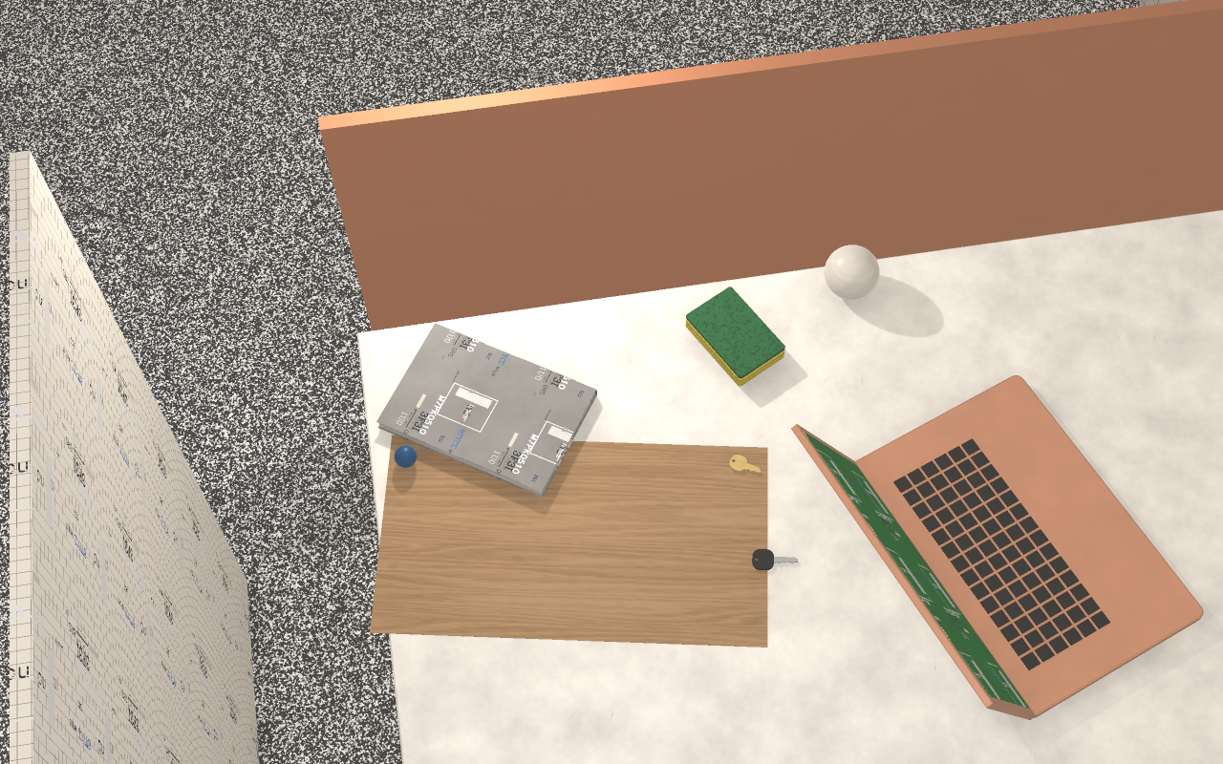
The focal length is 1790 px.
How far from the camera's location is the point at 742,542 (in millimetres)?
2049

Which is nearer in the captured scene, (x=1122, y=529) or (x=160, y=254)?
(x=1122, y=529)

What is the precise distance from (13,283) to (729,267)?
118.5 cm

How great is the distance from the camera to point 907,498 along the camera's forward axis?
6.758 ft

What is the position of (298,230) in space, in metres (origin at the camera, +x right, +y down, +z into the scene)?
(-0.543, -0.263, 3.116)

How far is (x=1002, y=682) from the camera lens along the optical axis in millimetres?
1892

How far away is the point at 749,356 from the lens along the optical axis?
213.5 cm

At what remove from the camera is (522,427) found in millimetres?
2105

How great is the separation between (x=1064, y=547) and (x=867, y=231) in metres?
0.72

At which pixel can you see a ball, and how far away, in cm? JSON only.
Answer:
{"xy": [851, 272], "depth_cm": 214.7}

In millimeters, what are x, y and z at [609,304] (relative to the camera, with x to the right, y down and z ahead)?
(-3, -96, 2202)

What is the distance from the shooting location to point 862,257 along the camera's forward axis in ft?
7.06

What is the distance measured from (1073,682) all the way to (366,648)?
3.904 feet

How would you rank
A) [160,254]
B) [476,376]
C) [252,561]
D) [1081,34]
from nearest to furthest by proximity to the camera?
[476,376]
[1081,34]
[252,561]
[160,254]

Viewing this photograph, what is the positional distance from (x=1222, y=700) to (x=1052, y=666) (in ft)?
0.61

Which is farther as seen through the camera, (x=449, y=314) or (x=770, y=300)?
(x=449, y=314)

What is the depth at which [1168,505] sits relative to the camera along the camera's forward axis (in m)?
2.07

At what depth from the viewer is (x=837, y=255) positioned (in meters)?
2.16
